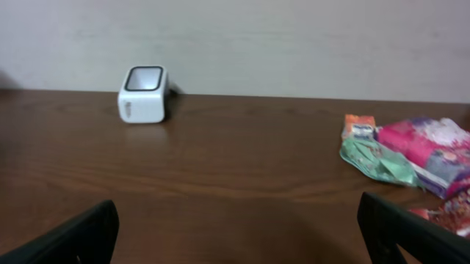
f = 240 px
Q1. Determine whether the orange patterned packet at <360, 124> is within 20cm of the end-effector fingertips. Reply YES or NO.
A1. NO

Q2. The gripper must shift which way to line up with the green packet at <382, 163>, left or right?
A2. right

Q3. What is the forward (approach-axis) distance from the jaw tips to the green packet at <382, 163> in cm?
A3. 21

